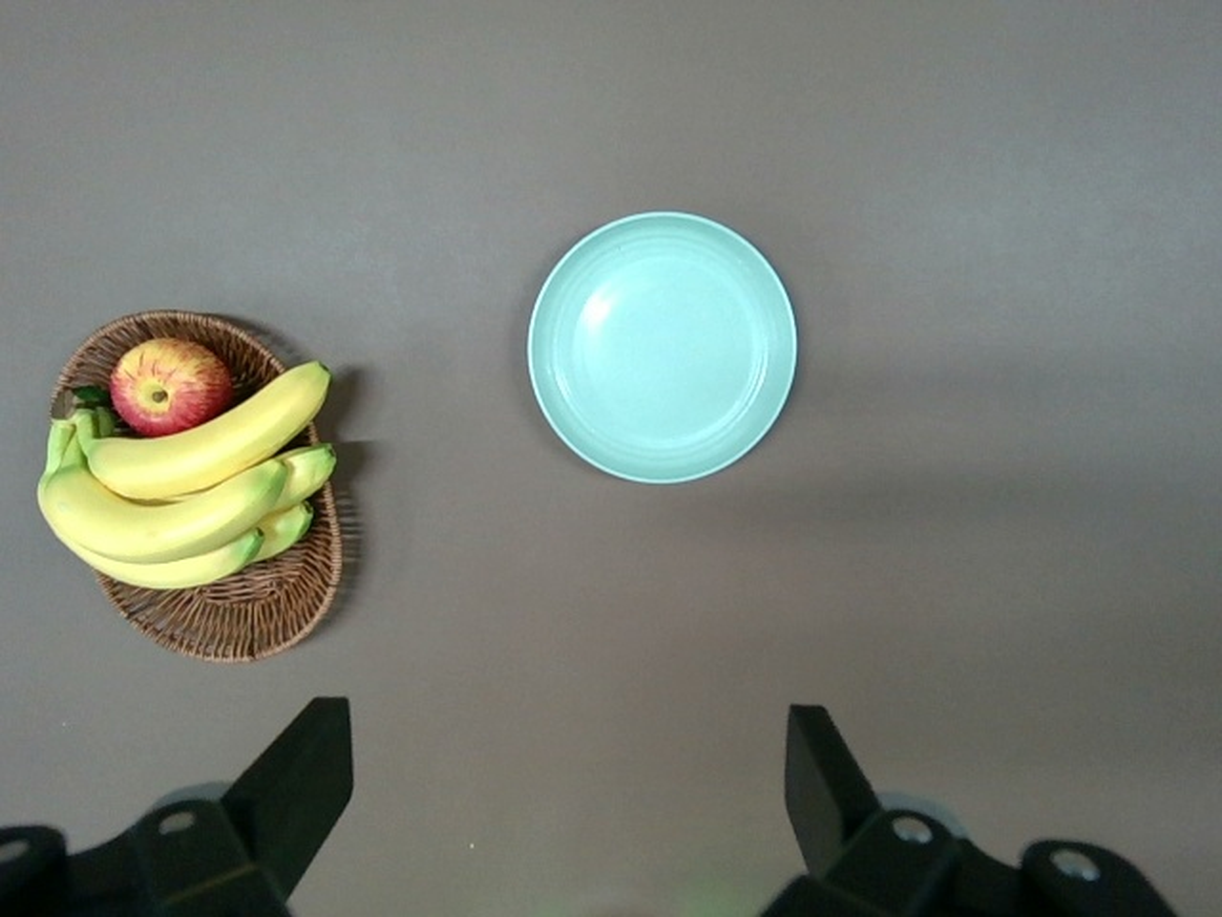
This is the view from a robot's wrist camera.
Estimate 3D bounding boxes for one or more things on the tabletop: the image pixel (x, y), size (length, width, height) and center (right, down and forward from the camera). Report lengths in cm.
turquoise plate: [663, 344], [19.4, 19.3, 1.9], [3.9, -8.2, 56.2] cm

